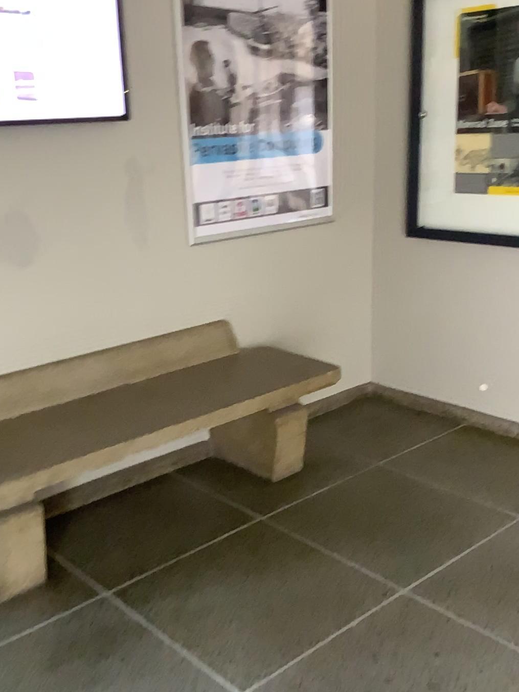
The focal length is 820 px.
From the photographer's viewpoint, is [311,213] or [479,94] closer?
[479,94]

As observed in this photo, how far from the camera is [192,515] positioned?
3112mm

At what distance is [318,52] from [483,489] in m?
2.05

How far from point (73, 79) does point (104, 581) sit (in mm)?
1743

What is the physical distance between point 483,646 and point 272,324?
1.92m

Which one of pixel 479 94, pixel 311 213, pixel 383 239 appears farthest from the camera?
pixel 383 239

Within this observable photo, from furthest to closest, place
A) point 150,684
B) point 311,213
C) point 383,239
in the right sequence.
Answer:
point 383,239, point 311,213, point 150,684

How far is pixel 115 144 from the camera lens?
3.13 metres

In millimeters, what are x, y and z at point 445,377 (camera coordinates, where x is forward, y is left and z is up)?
(4038, -915, -159)

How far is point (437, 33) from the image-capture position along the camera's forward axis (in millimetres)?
3647

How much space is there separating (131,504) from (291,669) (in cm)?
114

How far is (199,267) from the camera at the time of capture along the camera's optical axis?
11.6 ft

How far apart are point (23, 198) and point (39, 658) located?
1556mm

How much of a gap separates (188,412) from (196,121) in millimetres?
1224

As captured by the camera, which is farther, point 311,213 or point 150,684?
point 311,213

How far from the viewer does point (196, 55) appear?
3296mm

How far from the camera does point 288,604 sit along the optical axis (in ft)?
8.39

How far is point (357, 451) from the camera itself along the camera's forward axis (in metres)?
3.67

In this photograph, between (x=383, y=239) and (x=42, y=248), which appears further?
(x=383, y=239)

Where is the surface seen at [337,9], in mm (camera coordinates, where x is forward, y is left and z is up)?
(3749, -357, 1530)

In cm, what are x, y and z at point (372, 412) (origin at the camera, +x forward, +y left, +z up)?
(411, -57, -34)

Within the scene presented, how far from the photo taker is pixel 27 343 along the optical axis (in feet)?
9.97

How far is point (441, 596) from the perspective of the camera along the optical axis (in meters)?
2.56
